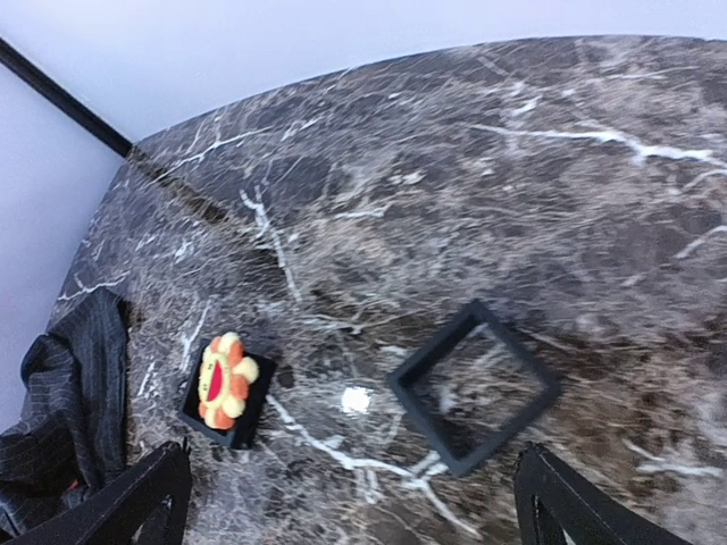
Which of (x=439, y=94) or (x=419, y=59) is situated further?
(x=419, y=59)

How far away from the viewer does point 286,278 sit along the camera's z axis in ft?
0.992

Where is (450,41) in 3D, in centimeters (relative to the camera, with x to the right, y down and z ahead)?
(9.6, -23.1, 33.3)

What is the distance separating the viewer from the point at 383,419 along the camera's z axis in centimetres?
21.8

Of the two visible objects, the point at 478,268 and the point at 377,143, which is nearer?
the point at 478,268

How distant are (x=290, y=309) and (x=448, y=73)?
0.253 meters

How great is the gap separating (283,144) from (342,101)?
0.076 m

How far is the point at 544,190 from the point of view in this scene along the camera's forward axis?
0.229 metres

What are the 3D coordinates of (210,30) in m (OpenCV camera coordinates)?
(-0.178, -0.302, 0.397)

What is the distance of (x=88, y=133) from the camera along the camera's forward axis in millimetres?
639

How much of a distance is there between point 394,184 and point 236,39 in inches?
11.91

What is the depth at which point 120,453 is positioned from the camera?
306 mm

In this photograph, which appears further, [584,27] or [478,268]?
[584,27]

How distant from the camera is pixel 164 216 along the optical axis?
460mm

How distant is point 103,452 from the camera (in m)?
0.300

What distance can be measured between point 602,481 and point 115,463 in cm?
39.3

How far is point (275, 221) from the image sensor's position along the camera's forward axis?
34.0cm

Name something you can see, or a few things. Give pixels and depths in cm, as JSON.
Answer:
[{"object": "small black square box", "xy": [252, 411], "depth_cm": 25.5}]
